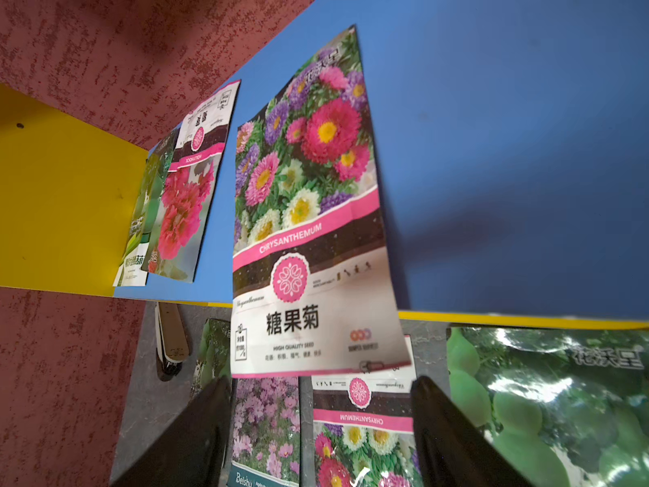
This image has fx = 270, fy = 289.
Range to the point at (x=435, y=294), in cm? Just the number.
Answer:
9.8
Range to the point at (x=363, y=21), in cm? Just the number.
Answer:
15.4
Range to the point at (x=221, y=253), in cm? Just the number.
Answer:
19.8
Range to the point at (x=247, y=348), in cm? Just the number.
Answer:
14.8
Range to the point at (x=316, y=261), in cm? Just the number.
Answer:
13.3
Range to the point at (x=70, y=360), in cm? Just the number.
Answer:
57.6
